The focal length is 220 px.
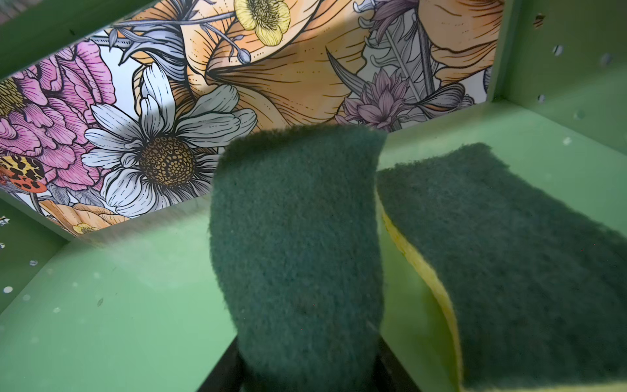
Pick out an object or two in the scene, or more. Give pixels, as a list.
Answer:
- dark-green-topped sponge [297,237]

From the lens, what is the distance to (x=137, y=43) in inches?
10.00

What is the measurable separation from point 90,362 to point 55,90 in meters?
0.33

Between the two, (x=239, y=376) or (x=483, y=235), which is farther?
(x=483, y=235)

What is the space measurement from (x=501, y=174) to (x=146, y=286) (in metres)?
0.25

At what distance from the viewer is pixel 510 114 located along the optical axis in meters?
0.18

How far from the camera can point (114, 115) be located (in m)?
0.31

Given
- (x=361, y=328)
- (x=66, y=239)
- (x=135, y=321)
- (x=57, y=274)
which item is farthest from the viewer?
(x=66, y=239)

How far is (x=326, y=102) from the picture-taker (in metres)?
0.30

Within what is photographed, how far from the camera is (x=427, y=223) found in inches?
4.08

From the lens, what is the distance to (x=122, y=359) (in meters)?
0.14

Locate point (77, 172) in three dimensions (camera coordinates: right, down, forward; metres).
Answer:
(-0.385, -0.056, 0.367)

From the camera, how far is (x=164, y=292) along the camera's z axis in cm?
16.3

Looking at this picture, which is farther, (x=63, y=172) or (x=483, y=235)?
(x=63, y=172)

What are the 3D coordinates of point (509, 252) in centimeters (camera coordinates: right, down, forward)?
(7.9, 1.6, 8.5)

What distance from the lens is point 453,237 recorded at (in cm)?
9.6

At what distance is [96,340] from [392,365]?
0.20m

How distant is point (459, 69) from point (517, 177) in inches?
9.26
